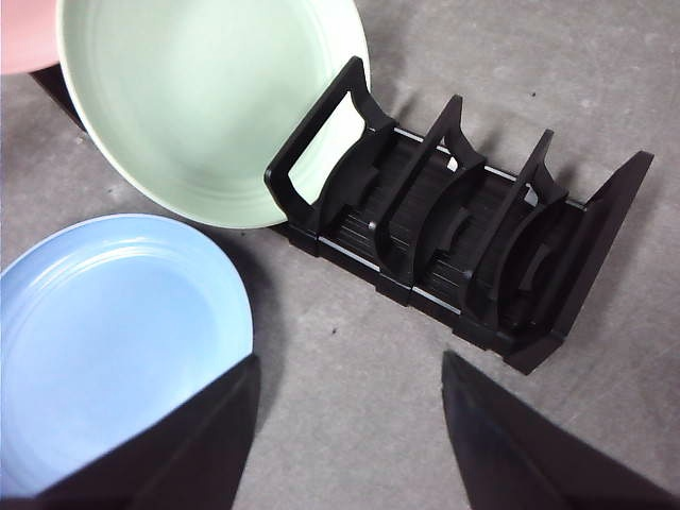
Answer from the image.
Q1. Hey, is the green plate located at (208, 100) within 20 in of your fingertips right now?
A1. Yes.

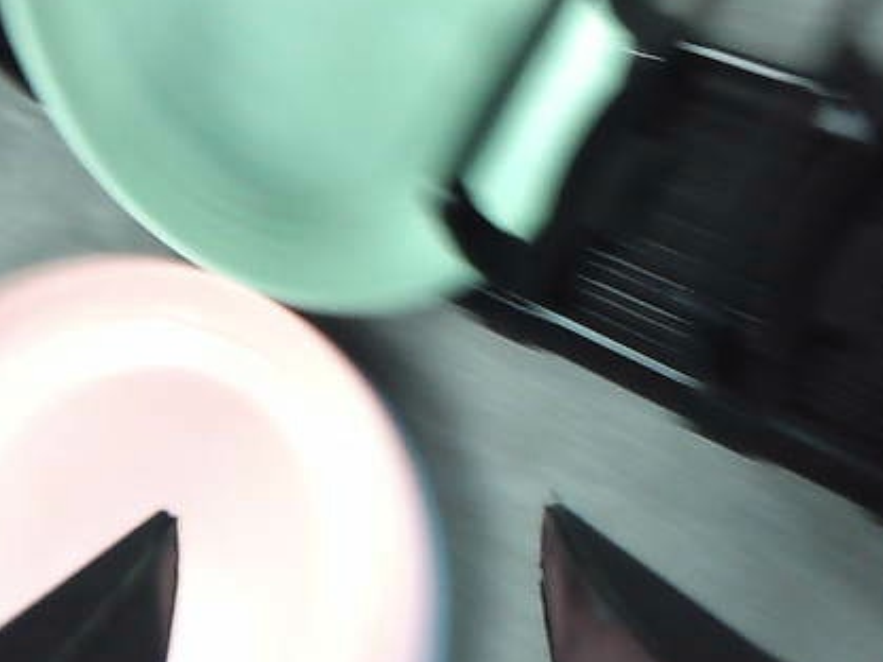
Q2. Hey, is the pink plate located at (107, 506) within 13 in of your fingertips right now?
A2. Yes.

